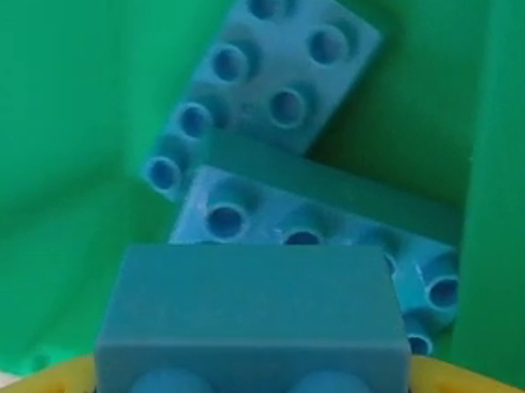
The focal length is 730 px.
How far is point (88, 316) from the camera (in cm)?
18.2
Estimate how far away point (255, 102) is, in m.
0.162
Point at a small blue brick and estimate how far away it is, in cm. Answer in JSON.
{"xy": [290, 54], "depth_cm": 15.8}
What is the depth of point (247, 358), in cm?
7.2
